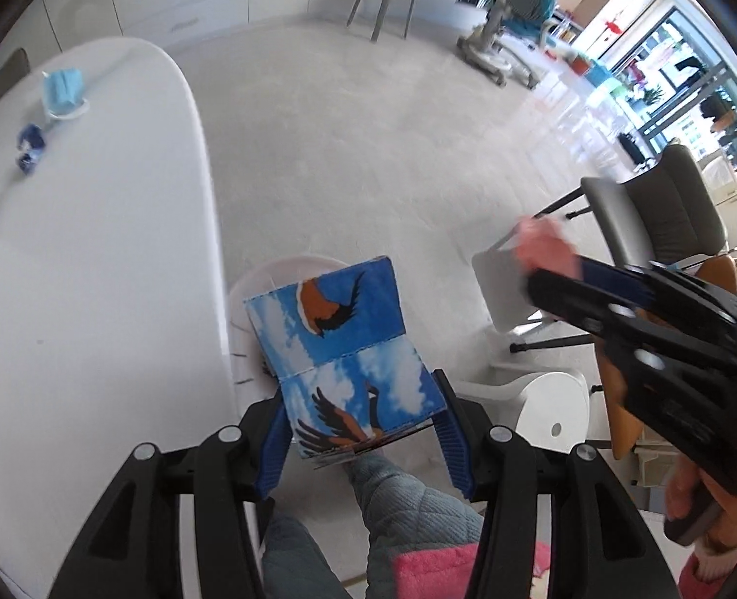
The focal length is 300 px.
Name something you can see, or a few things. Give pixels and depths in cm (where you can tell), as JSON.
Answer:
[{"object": "pink paper", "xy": [546, 248], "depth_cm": 11.8}, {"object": "white trash bin", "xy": [253, 291]}]

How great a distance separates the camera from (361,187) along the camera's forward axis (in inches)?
41.46

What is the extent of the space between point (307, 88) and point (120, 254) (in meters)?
1.386

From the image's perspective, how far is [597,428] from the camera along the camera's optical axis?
1.088 meters

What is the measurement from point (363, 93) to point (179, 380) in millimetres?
1474

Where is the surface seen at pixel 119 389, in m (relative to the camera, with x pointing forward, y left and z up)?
(0.130, 0.151, -0.053)

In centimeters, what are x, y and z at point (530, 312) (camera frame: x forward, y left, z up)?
(113.2, -68.2, -5.3)

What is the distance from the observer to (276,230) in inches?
37.10

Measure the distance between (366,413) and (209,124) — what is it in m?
1.367

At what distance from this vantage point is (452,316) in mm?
1012

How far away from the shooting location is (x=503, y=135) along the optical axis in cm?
135.7

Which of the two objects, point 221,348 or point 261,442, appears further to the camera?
point 221,348

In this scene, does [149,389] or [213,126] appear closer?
[149,389]

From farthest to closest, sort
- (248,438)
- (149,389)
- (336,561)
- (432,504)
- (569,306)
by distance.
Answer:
1. (336,561)
2. (432,504)
3. (149,389)
4. (569,306)
5. (248,438)

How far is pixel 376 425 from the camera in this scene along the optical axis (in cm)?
8.7

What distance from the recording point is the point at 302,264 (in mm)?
409

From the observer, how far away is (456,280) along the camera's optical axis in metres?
1.049

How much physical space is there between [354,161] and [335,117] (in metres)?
0.267
